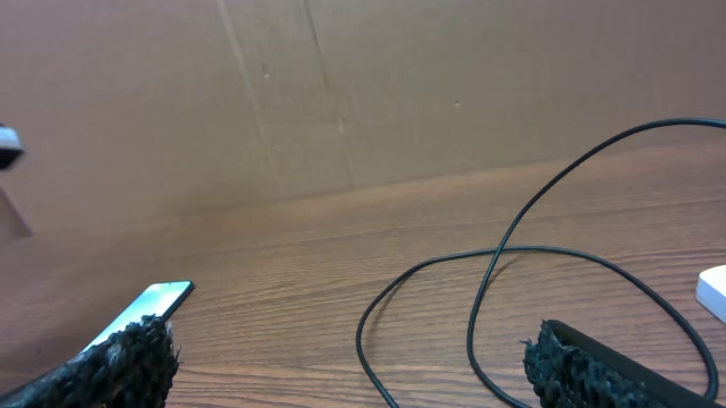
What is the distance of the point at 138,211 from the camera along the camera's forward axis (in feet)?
2.545

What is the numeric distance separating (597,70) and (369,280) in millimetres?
432

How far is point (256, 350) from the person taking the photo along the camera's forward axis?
1.181 ft

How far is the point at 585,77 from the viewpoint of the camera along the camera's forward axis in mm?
517

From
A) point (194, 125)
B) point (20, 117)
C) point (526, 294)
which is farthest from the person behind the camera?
point (20, 117)

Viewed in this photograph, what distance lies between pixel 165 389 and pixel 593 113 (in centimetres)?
62.0

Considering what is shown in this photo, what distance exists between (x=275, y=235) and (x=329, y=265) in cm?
14.9

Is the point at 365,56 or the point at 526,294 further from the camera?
the point at 365,56

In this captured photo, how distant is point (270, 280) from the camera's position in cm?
46.4

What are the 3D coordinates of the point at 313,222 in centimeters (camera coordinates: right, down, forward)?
(-7.2, 3.2, 57.9)

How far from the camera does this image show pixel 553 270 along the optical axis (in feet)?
1.186

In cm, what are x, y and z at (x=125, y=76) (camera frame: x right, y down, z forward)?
(-41.6, -22.4, 64.7)

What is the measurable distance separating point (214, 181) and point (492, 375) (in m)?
0.602

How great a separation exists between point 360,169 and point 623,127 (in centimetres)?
40.5

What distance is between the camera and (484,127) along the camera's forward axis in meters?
0.574

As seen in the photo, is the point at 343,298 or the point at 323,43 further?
the point at 323,43

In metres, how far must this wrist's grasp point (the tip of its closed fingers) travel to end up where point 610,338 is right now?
0.277

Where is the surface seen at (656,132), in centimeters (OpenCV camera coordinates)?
(43.7, -10.4, 53.6)

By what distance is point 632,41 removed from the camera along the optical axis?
1.600ft

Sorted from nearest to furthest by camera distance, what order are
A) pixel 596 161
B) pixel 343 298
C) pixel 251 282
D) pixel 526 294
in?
pixel 526 294, pixel 343 298, pixel 251 282, pixel 596 161

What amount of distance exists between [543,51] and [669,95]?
0.605ft

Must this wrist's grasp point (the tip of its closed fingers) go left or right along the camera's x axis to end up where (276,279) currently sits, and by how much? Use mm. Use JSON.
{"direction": "left", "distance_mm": 105}

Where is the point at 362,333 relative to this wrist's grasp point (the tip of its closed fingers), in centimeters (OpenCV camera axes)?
(0.3, 9.0, 25.4)

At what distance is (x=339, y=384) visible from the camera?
303mm

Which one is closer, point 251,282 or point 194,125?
point 251,282

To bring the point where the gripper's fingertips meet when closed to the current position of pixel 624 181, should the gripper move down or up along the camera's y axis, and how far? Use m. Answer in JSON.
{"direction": "up", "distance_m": 0.061}

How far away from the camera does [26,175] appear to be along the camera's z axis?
78.8 cm
